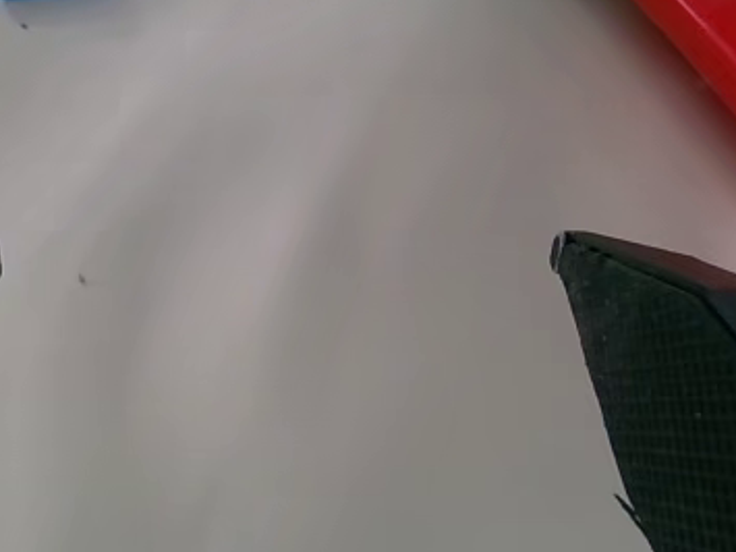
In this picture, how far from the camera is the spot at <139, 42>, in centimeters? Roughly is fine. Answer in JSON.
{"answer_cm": 20}

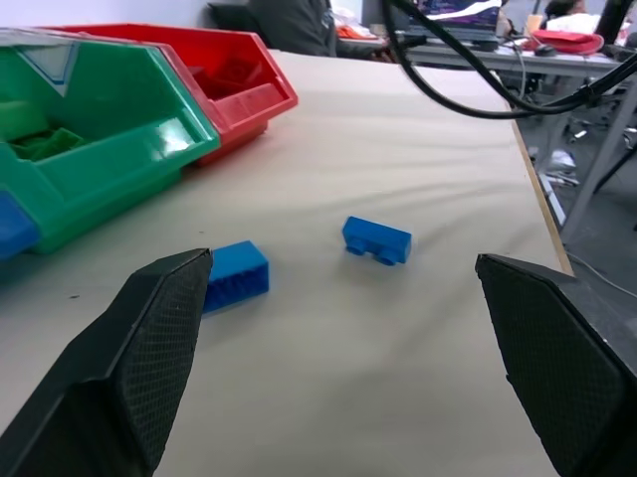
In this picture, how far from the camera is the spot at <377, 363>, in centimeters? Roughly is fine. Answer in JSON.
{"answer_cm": 14}

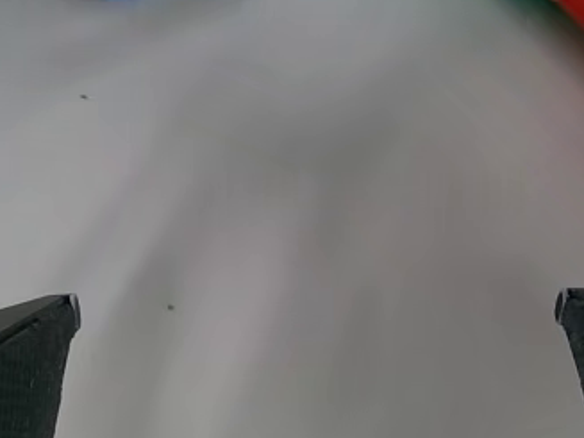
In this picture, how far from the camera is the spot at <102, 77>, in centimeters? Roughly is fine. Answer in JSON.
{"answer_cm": 22}

